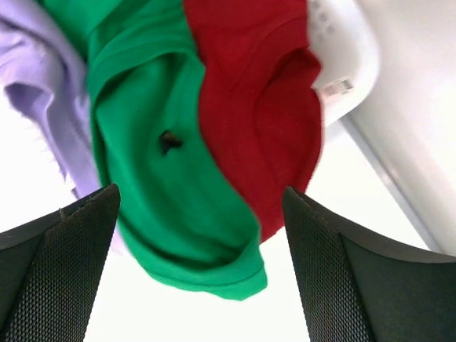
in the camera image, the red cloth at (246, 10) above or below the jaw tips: above
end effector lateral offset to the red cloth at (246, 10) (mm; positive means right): +28
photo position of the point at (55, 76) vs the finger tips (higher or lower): higher
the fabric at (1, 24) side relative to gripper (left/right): left
